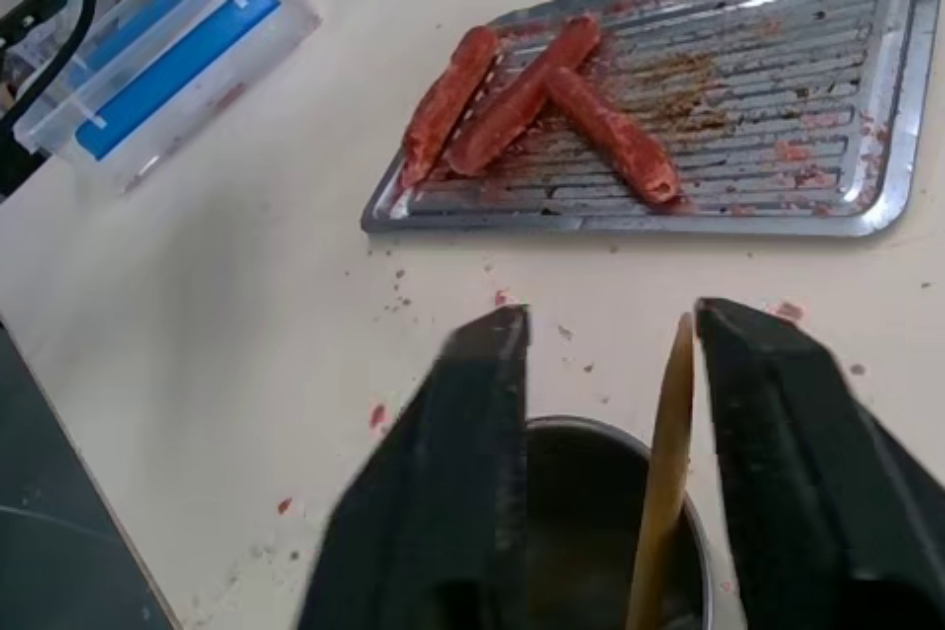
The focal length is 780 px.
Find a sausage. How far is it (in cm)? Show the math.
Location: (513, 107)
Endpoints: (452, 168), (596, 25)
Apparent span = sqrt((596 - 452)^2 + (168 - 25)^2) = 203 px
Physical span: about 9.0 cm
Distance from the camera = focal length * physical span / apparent span = 780 * 9.0 / 203 = 34.6 cm
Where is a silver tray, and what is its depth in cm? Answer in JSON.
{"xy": [776, 62], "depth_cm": 28.5}
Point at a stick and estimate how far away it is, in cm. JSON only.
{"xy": [657, 536], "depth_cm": 12.2}
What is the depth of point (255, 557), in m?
0.265
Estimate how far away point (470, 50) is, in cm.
37.5
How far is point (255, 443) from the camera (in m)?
0.304
